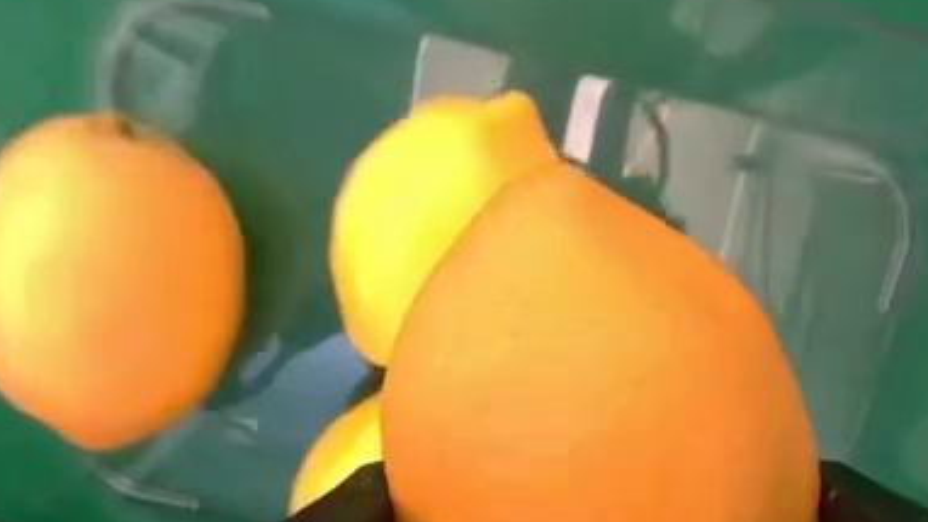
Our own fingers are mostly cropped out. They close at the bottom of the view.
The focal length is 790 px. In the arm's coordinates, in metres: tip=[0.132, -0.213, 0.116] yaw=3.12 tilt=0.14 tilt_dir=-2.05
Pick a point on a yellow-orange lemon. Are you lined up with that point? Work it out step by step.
Yellow-orange lemon: at (603, 484)
Going straight down, the gripper lands at: (607, 506)
Gap right in the picture ≈ -0.004 m
Gap up in the picture ≈ 0.013 m
Picture right, in the arm's axes = (cos(yaw), sin(yaw)) = (cos(3.12), sin(3.12)) = (-1.000, 0.022)
Picture up, in the arm's axes = (-sin(yaw), cos(yaw)) = (-0.022, -1.000)
Move = gap right · picture right + gap up · picture up = -0.004 · (-1.000, 0.022) + 0.013 · (-0.022, -1.000) = (0.004, -0.013) m
Goal = tip + move = (0.132, -0.213) + (0.004, -0.013) = (0.136, -0.226) m
Distance to move = √(0.004² + (-0.013)²) = 0.014 m
Lined up (within 0.02 m)? 0.014 < 0.02, so yes
